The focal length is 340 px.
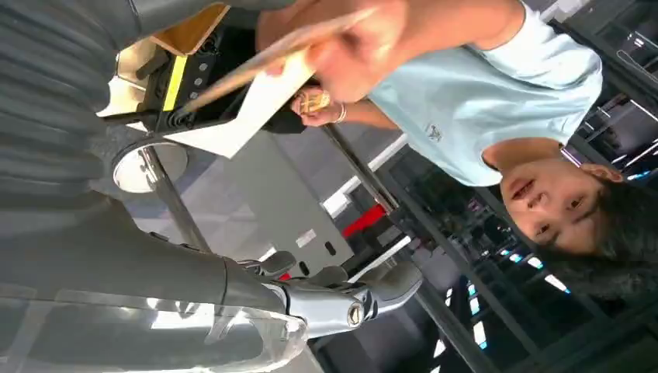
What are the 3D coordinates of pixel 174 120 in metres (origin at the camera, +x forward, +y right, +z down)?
(0.410, -0.191, -0.084)

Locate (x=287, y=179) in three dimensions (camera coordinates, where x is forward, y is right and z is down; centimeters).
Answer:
(116.5, -14.6, -3.4)

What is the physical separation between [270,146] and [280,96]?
2.146ft

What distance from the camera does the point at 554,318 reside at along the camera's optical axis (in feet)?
9.831

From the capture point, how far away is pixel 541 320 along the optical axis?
3.028 meters

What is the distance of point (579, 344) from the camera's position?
107.84 inches

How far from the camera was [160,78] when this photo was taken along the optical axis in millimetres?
370

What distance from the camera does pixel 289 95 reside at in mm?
609

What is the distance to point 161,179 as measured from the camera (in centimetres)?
163.1

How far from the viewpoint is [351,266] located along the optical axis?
3.221 ft

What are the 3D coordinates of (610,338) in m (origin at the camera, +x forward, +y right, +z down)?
(2.639, 2.226, 1.186)

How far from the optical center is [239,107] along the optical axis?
1.656 feet

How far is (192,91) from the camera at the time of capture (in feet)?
1.315
